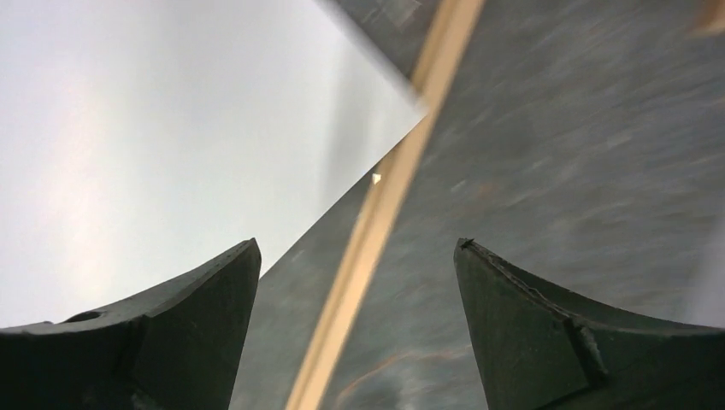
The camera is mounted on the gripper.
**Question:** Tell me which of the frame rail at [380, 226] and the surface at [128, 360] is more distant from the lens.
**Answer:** the frame rail at [380, 226]

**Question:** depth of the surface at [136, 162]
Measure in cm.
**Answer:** approx. 24.1 cm

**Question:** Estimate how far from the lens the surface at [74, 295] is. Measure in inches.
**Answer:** approx. 10.1 in

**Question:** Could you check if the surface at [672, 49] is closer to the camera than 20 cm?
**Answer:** no

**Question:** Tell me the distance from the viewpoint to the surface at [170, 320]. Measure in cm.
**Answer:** approx. 7.9 cm

